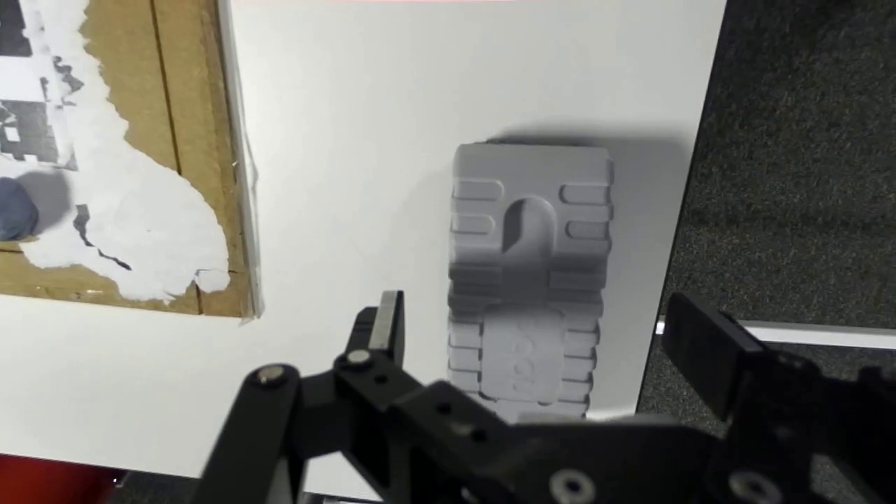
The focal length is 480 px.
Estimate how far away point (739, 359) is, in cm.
11.9
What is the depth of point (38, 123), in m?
0.217
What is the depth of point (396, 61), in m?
0.193
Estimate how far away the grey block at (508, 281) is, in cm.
16.0
